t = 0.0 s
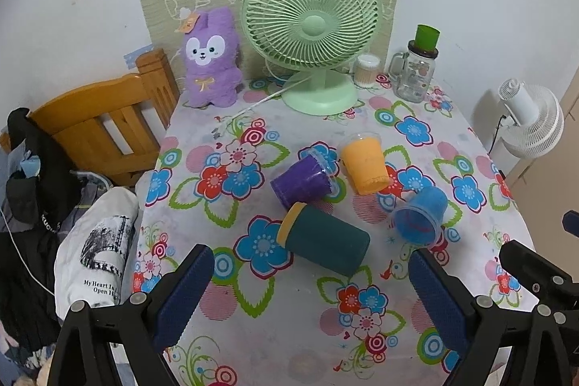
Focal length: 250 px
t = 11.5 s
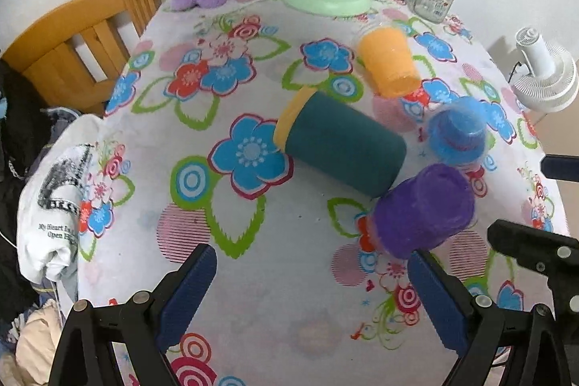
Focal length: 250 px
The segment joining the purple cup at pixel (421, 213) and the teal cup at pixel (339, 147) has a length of 8.4 cm.
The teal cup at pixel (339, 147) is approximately 6.2 cm in width.
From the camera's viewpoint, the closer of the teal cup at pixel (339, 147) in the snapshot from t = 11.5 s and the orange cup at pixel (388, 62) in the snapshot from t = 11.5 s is the teal cup.
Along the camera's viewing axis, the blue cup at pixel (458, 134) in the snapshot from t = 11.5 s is 23.2 cm out.
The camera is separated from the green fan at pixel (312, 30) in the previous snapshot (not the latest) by 31.7 cm.
